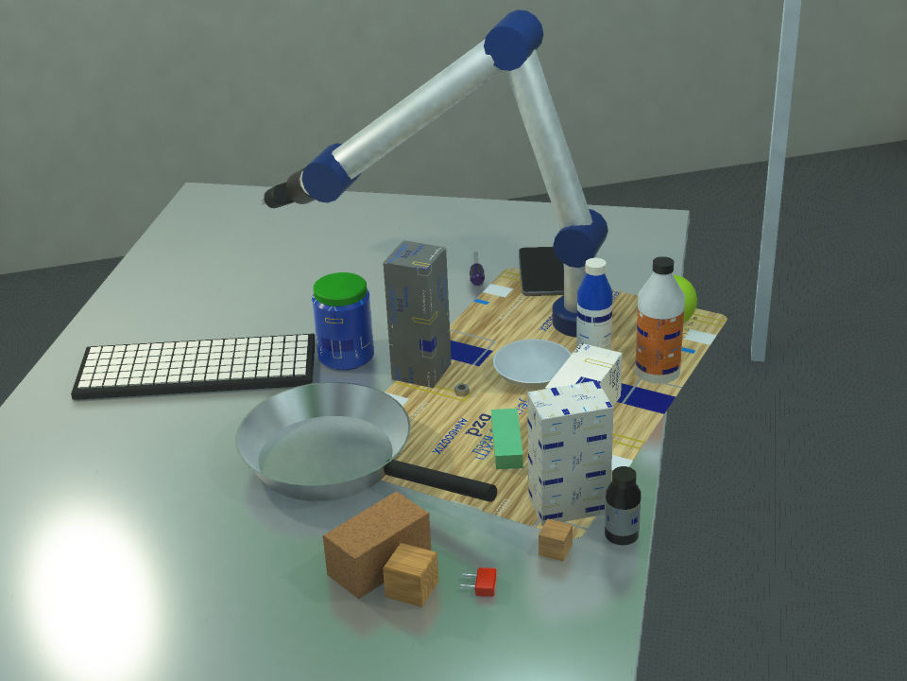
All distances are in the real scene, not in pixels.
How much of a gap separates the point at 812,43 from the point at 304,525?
3275 millimetres

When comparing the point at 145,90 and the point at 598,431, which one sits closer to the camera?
the point at 598,431

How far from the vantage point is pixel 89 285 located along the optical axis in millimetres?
4097

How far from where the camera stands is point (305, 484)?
175.9 centimetres

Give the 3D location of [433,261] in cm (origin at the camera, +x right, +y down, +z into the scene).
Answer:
(-2.9, -11.2, 192.6)

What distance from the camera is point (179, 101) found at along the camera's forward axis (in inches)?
158.81

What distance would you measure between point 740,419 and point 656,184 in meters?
1.346

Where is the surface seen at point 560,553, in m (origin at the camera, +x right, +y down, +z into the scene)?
(0.133, 0.264, 1.678)

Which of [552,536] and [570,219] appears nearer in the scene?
[552,536]

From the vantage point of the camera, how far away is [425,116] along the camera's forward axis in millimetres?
1974

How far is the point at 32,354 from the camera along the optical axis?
3777 millimetres

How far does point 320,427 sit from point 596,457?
438 millimetres

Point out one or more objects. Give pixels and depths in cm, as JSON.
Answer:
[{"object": "bottle", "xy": [594, 306], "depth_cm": 199.5}, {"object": "bowl", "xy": [530, 362], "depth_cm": 205.5}]

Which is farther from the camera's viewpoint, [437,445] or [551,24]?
[551,24]

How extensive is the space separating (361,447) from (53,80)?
243.5 cm

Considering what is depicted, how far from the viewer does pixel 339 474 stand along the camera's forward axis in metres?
1.842

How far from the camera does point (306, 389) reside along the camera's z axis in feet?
6.408

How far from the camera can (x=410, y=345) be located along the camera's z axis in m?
1.990
